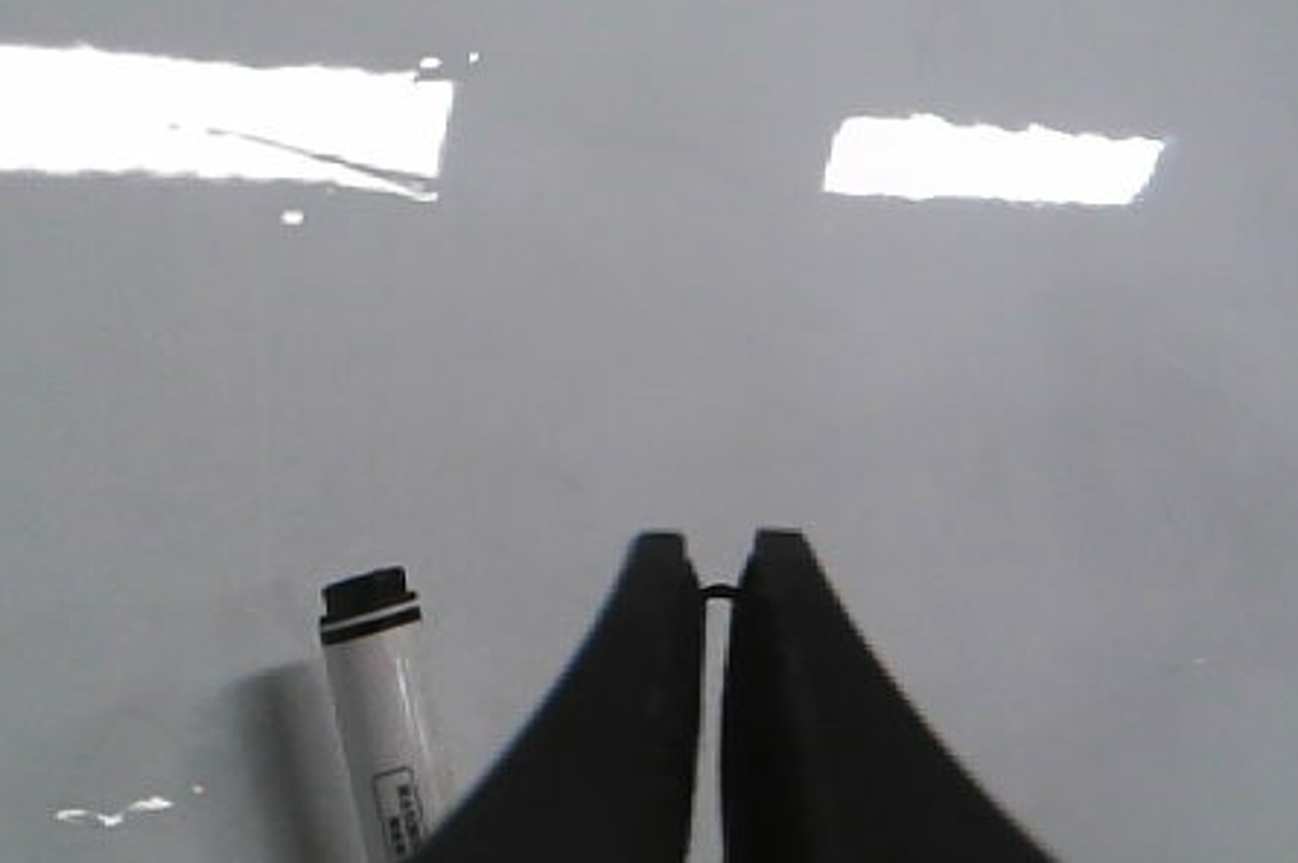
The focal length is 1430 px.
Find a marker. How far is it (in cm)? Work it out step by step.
Pixel: (368, 613)
Edge pixels: (340, 730), (426, 715)
Size in pixels = √((426 - 340)² + (730 - 715)²) = 87 px
Real size ≈ 1.4 cm
Distance = focal length · real size / size in pixels = 1430 · 1.4 / 87 = 23.0 cm
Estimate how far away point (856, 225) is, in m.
0.361
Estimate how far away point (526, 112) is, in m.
0.307
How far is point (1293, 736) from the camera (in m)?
0.408
